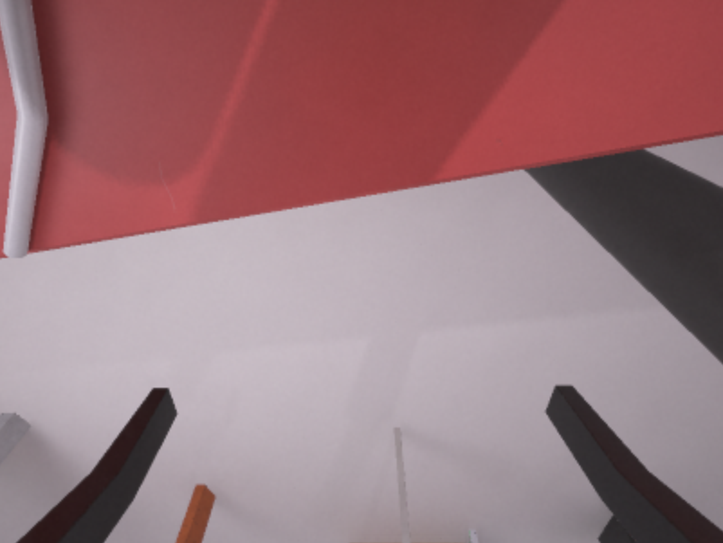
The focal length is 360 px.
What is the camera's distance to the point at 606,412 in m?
1.673

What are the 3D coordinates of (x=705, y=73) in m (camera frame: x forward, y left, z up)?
(0.088, -0.075, 0.043)

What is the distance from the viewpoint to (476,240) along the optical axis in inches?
45.84

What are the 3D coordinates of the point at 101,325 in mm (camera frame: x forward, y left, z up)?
(1380, 1076, -225)

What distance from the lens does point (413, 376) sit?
5.062 ft

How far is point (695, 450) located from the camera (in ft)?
6.045

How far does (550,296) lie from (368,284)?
636 millimetres

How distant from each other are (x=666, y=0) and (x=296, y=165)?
0.085 metres

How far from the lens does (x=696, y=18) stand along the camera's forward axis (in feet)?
0.270

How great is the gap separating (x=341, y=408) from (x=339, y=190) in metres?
1.733

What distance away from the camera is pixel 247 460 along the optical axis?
78.79 inches

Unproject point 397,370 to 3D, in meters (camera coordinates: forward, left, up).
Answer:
(1.523, -0.149, -0.432)

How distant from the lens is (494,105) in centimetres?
9.1

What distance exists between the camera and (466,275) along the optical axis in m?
1.239

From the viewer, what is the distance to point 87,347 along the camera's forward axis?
1454 millimetres
